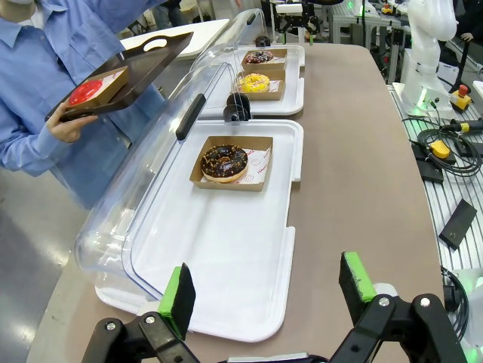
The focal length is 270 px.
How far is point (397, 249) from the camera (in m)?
0.381
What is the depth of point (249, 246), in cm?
42.8
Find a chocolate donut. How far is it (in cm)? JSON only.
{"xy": [225, 162], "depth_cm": 52.5}
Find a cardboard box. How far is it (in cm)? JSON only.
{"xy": [257, 143], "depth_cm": 56.4}
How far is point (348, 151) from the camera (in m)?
0.542
